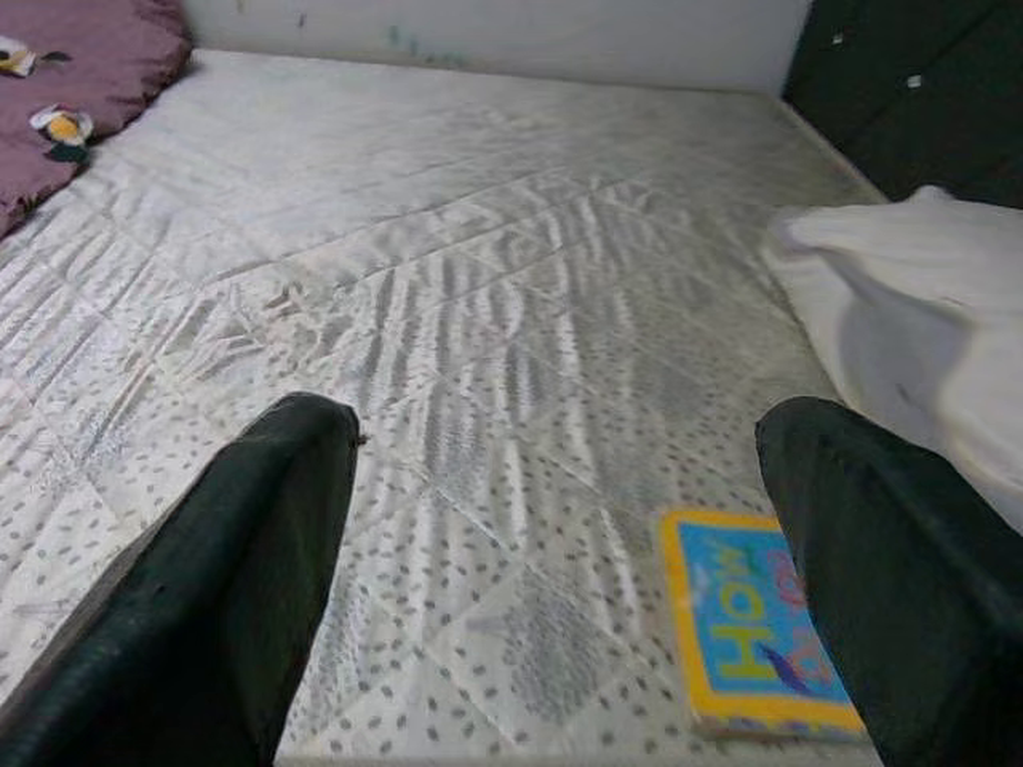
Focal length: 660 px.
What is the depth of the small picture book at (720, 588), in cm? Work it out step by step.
True size ≈ 17.5 cm
Opposite edges: (687, 508), (782, 735)
Size in pixels = √((782 - 687)² + (735 - 508)²) = 246 px
Distance from the camera = focal length × true size / size in pixels = 660 × 17.5 / 246 = 47.0 cm
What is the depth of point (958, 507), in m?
0.068
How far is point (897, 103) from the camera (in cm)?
106.4
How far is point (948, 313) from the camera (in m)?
0.573
